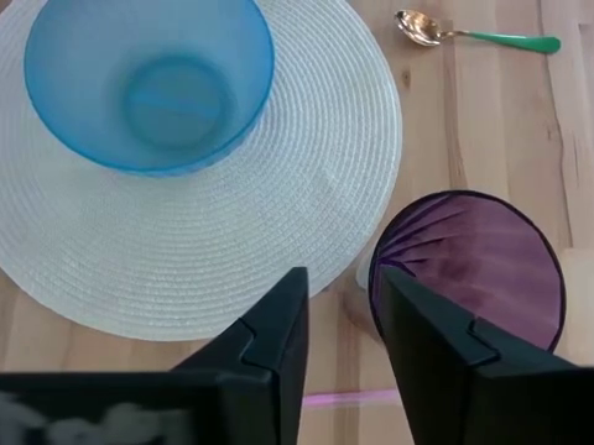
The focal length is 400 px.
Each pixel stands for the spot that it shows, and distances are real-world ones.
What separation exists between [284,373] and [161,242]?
0.929ft

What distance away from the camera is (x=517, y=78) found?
1.225 feet

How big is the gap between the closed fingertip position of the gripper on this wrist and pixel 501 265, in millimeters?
117

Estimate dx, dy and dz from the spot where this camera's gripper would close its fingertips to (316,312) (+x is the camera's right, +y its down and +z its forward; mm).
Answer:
(0, 53, 212)

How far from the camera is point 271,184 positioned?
339 mm

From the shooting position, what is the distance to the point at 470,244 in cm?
19.3

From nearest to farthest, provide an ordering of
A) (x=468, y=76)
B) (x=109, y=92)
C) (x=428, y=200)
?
(x=428, y=200) < (x=109, y=92) < (x=468, y=76)

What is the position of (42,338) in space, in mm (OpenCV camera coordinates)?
(-190, 86, 308)

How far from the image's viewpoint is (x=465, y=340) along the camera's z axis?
6.6 centimetres

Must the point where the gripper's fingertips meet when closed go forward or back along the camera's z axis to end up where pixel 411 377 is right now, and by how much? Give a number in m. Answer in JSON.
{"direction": "back", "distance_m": 0.024}

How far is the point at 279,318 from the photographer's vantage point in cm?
7.5

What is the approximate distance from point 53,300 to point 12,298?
3.1cm

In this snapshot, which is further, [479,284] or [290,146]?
[290,146]

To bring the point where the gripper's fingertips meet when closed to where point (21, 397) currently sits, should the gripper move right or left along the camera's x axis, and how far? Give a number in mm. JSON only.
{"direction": "left", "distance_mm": 38}

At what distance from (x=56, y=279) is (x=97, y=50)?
7.19 inches

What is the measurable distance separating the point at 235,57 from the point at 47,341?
266 mm

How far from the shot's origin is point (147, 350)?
310mm

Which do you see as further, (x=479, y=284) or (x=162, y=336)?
(x=162, y=336)

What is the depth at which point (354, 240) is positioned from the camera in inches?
13.06

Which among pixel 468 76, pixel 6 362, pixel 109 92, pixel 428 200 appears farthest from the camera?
pixel 468 76

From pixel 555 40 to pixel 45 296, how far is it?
0.51 meters

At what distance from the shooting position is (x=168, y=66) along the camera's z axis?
35.6cm

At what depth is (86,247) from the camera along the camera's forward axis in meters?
0.32

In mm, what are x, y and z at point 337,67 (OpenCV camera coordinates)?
(37, -141, 364)

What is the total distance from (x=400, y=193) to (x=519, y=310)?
17.5 centimetres

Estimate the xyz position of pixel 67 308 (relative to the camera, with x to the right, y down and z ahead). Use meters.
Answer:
(-0.173, 0.065, 0.311)

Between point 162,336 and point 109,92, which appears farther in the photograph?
point 109,92
